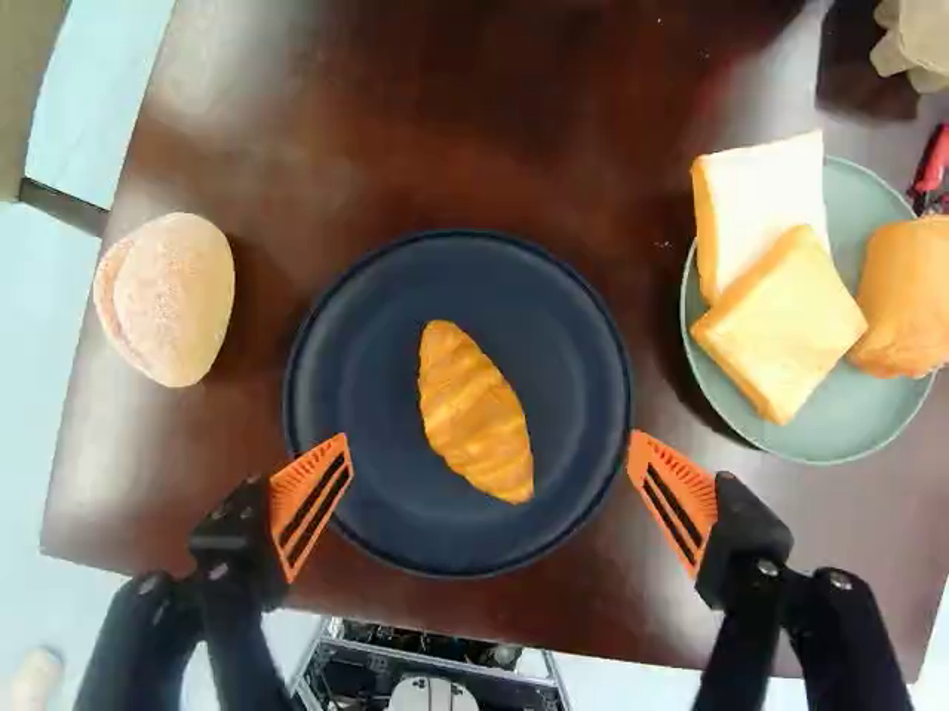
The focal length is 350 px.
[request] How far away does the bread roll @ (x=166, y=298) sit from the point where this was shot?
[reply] approx. 8.2 in
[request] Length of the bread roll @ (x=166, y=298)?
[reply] approx. 4.1 in
